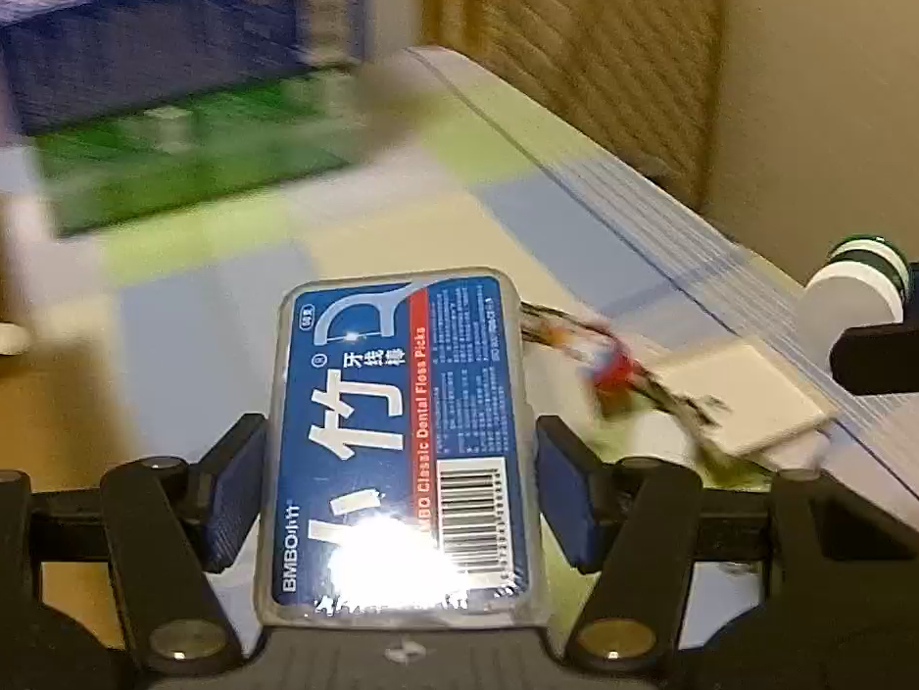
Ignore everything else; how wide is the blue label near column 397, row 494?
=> 4.4 centimetres
